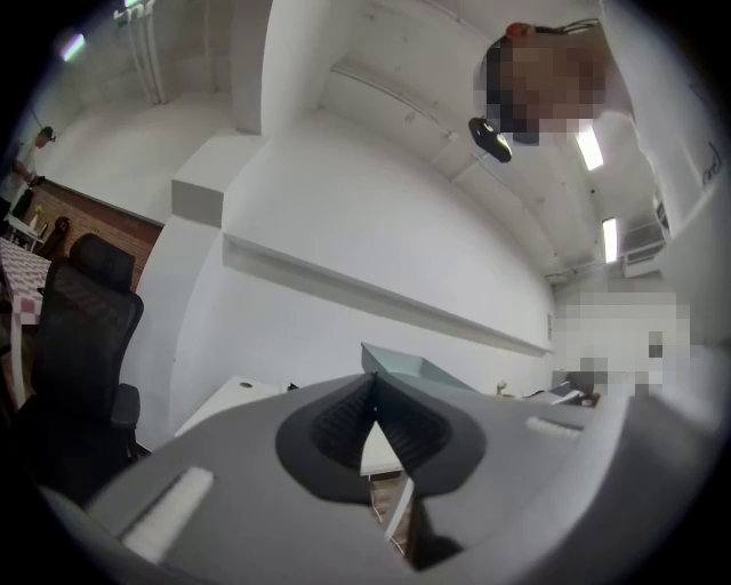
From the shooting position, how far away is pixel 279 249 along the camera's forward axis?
888 millimetres

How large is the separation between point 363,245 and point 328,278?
0.32 meters

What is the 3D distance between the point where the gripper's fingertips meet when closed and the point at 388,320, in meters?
1.16

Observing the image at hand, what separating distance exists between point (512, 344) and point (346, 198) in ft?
8.65

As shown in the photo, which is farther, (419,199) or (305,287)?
(419,199)

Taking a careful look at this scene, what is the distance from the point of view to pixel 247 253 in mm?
957

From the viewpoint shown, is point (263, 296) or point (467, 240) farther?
point (467, 240)

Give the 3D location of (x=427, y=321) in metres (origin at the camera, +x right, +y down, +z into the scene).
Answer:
(0.502, 0.253, 1.380)

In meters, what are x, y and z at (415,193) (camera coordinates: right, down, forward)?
(0.426, -0.875, 1.391)

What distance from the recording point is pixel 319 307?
1075mm

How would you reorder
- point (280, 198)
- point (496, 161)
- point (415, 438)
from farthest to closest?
point (496, 161), point (280, 198), point (415, 438)

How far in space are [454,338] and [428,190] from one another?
1443 mm

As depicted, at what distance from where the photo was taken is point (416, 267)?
3.968ft

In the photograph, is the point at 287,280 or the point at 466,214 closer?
the point at 287,280

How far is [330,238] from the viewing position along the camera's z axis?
1013 millimetres

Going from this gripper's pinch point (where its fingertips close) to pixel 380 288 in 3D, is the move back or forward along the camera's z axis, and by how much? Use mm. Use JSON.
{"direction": "forward", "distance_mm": 996}

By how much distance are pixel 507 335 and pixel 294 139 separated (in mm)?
2835

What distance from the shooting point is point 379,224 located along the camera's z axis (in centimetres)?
116.8

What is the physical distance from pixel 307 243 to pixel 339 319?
51.5cm

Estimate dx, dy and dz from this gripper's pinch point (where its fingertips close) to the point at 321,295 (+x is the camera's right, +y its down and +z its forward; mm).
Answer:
(-306, -27, 985)

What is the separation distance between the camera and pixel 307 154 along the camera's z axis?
1072 millimetres

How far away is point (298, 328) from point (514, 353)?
2698 mm

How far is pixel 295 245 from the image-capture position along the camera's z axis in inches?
36.49

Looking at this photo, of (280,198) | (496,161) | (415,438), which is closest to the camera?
(415,438)

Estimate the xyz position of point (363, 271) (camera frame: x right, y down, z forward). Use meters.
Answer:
(-0.023, -0.123, 1.051)

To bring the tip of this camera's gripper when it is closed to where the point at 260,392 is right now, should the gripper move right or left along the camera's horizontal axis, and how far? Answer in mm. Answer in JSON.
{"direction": "left", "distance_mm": 512}

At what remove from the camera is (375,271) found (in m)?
1.08
